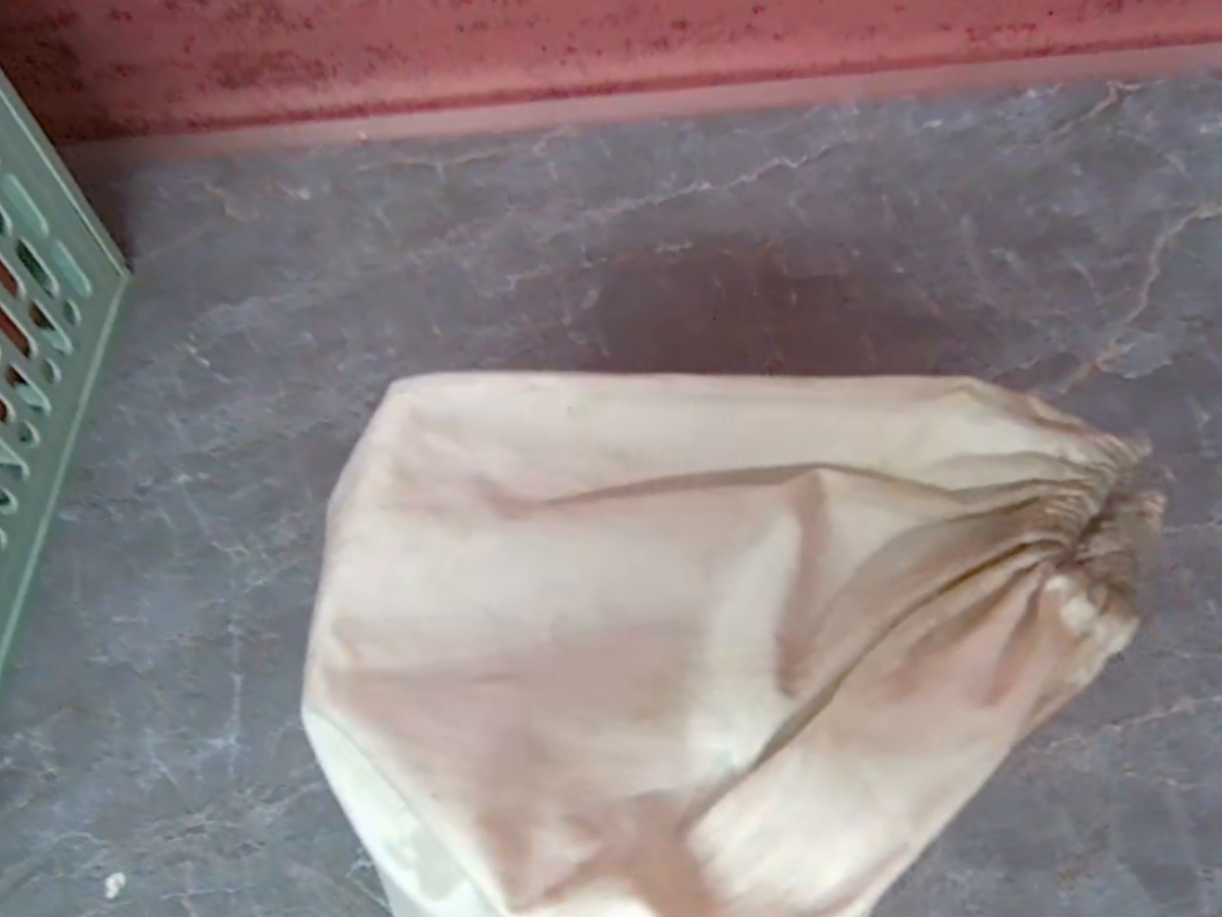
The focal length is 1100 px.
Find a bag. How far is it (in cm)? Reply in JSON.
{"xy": [699, 622], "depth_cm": 25.6}
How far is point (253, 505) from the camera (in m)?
0.40
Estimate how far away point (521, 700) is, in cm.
24.2
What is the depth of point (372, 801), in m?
0.24
